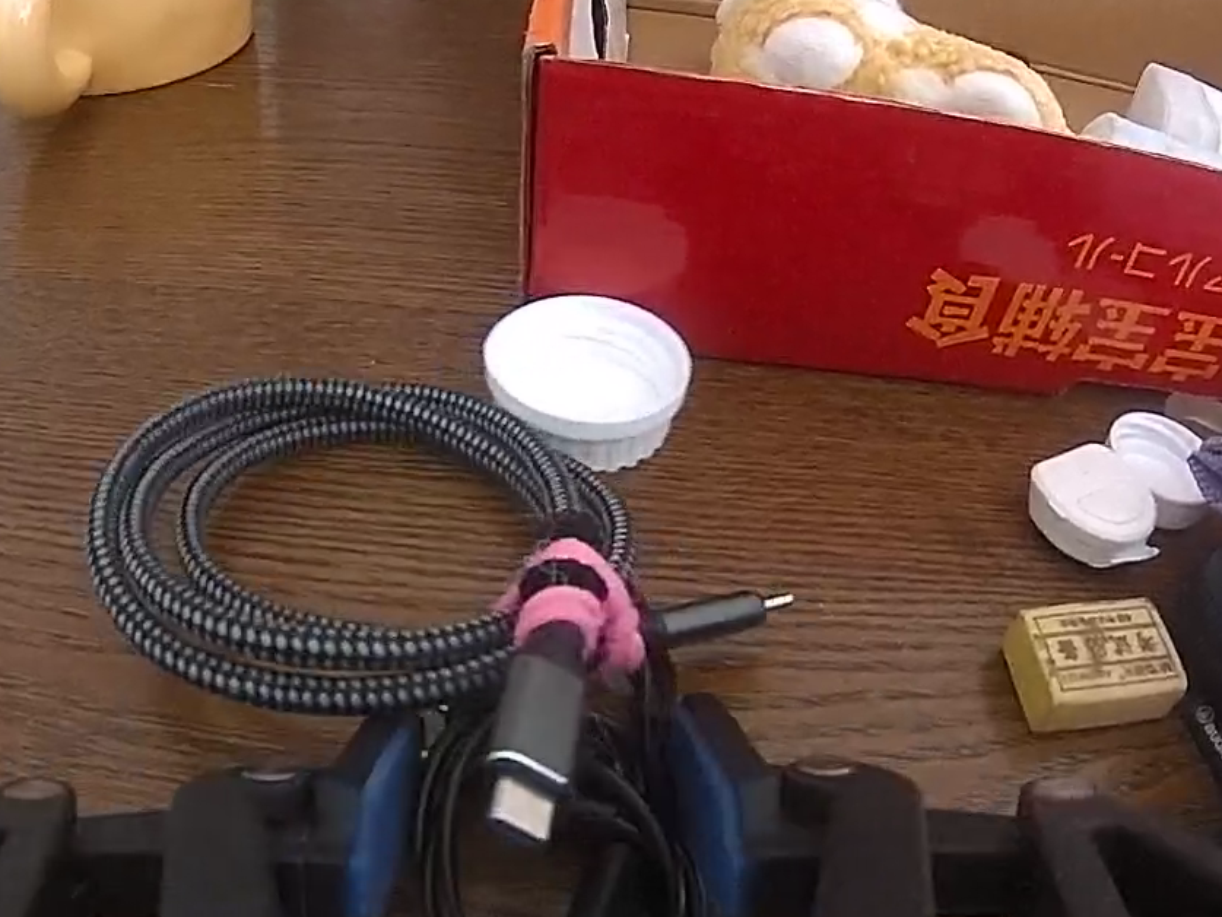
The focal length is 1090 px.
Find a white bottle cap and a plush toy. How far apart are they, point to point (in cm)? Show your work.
White bottle cap: at (587, 381), depth ≈ 21.4 cm
Plush toy: at (878, 47), depth ≈ 26.8 cm
Gap across the image ≈ 12.4 cm
Depth gap = 26.8 - 21.4 = 5.4 cm
Distance = √(gap across the image² + depth gap²) = √(12.4² + 5.4²) = 13.5 cm
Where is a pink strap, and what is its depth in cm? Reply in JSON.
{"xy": [570, 611], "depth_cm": 14.5}
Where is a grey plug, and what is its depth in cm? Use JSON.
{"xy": [520, 735], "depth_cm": 12.0}
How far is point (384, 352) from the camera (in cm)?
24.3
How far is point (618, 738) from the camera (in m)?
0.15
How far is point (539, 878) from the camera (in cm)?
15.2
